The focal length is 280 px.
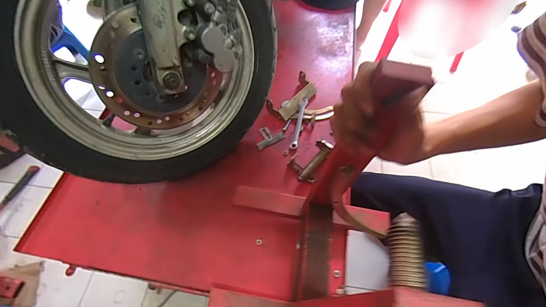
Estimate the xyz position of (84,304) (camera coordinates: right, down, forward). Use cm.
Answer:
(-62.4, 50.1, 91.4)

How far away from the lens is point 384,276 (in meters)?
0.97

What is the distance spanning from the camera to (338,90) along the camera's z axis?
0.73 metres

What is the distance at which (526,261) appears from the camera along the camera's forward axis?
447 mm

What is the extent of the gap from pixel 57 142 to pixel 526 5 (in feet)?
8.74

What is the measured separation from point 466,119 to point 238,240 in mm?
410

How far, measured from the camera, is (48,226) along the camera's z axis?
0.54 metres

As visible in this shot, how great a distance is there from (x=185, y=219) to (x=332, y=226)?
286mm

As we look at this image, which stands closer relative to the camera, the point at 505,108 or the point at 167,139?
the point at 505,108

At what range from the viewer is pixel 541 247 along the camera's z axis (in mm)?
435

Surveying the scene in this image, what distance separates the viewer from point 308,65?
0.77 metres

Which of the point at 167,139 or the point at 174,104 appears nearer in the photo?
the point at 174,104

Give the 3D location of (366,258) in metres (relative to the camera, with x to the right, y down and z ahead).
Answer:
(0.342, 0.383, 1.002)

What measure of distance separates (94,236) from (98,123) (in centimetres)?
23.4

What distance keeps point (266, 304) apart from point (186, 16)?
0.43 metres

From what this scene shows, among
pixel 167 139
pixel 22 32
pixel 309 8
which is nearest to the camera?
pixel 22 32

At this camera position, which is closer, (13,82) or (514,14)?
(13,82)

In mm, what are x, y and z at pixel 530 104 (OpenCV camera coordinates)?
(308, -59, 330)

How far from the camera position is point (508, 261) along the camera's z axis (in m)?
0.46

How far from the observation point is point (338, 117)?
0.25 metres

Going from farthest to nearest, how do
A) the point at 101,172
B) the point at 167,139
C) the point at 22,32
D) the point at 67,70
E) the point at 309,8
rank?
the point at 309,8, the point at 167,139, the point at 101,172, the point at 67,70, the point at 22,32

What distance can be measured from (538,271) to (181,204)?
24.50 inches

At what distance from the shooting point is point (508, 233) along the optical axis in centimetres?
47.9
